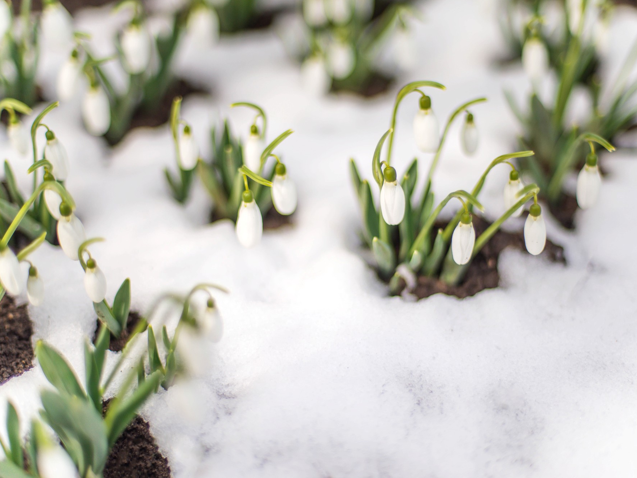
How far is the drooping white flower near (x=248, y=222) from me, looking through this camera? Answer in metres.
0.396

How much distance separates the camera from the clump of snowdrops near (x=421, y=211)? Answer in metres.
0.437

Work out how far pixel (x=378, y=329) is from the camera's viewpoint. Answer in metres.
0.425

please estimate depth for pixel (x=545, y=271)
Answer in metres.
0.450

